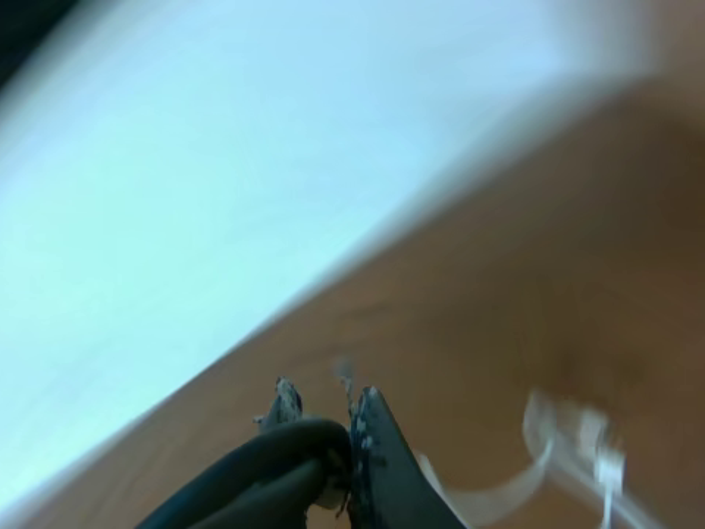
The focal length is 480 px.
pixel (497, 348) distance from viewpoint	45.2 cm
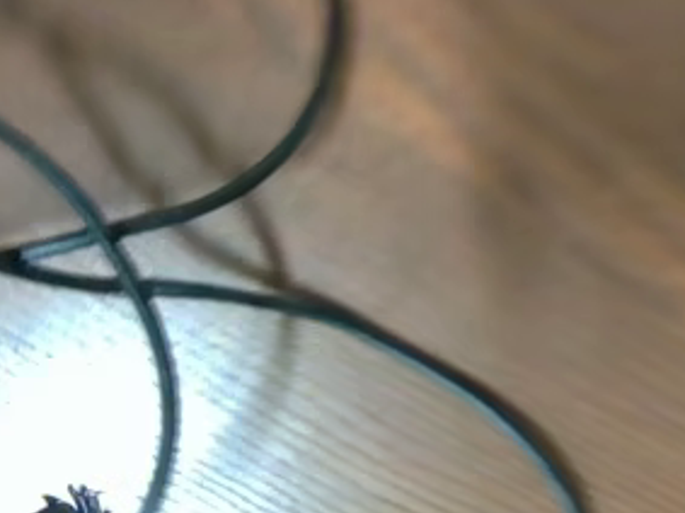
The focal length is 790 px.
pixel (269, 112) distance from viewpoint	24.2 cm
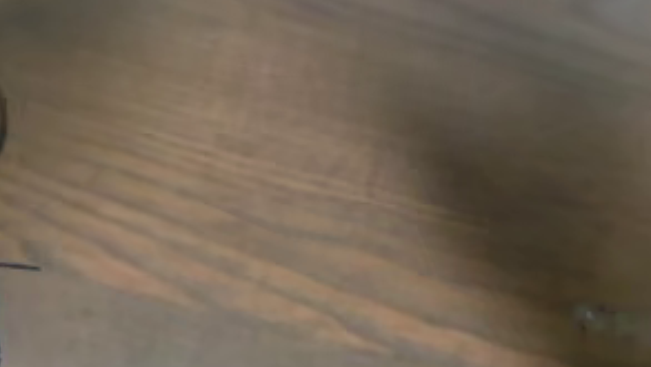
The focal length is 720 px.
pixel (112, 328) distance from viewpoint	39.3 cm
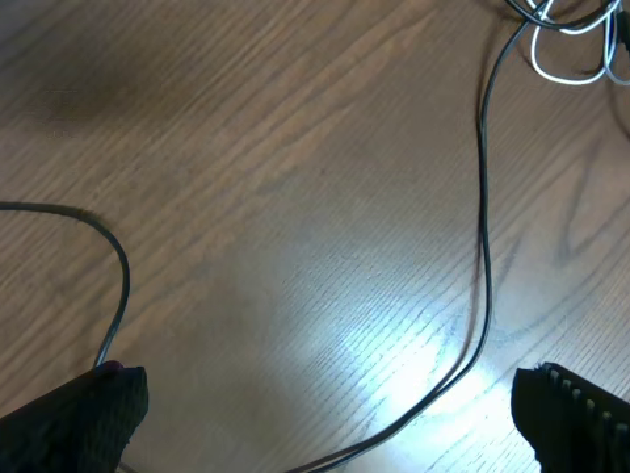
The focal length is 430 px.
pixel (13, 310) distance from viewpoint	31.5 cm
